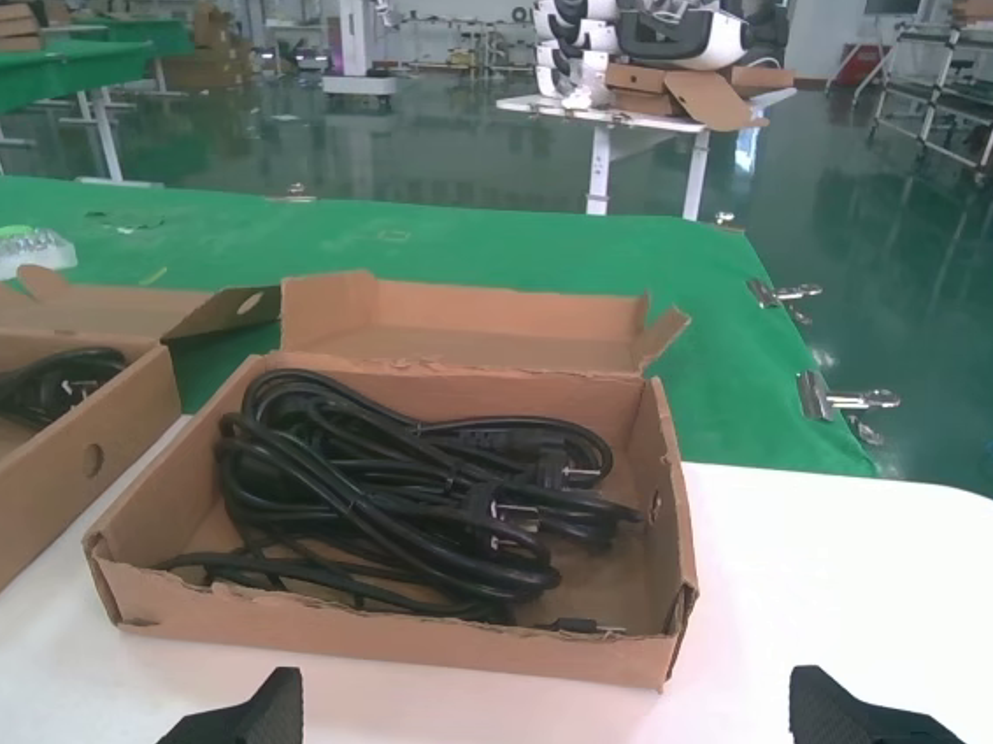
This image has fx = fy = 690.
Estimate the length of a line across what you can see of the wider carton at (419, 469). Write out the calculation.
True size ≈ 24.9 cm
Opposite edges: (172, 444), (685, 497)
Apparent size = √((685 − 172)² + (497 − 444)²) = 516 px
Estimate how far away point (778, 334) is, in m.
0.603
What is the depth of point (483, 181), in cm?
352.6
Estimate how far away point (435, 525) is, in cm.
31.4
